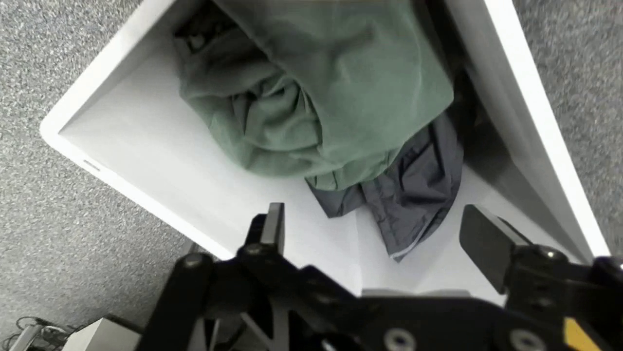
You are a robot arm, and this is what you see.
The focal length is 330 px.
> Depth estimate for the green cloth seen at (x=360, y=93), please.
Roughly 38.2 cm.
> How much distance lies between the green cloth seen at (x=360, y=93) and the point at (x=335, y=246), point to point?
Roughly 38.0 cm.
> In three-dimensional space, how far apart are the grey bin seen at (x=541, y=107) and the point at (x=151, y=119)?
Roughly 42.6 cm.
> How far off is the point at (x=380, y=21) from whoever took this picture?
Roughly 37.8 cm.
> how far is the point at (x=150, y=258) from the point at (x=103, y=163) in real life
Roughly 148.8 cm.
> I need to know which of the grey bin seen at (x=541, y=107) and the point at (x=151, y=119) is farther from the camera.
The point at (x=151, y=119).
